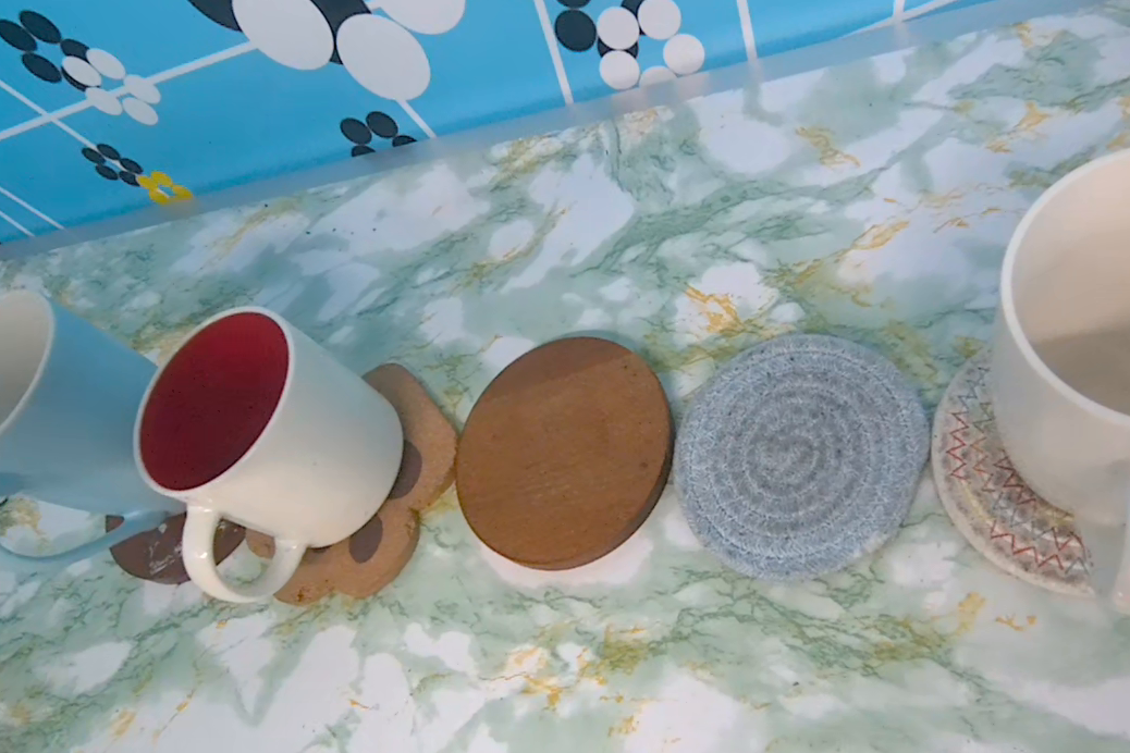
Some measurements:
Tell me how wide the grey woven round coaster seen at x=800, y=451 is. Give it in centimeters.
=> Around 10.6 centimeters across.
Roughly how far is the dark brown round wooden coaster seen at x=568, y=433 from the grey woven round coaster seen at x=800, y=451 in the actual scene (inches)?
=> My estimate is 4.3 inches.
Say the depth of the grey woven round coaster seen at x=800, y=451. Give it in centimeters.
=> The depth is 31.4 centimeters.
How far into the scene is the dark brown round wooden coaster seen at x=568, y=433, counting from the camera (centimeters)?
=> 35.0 centimeters.
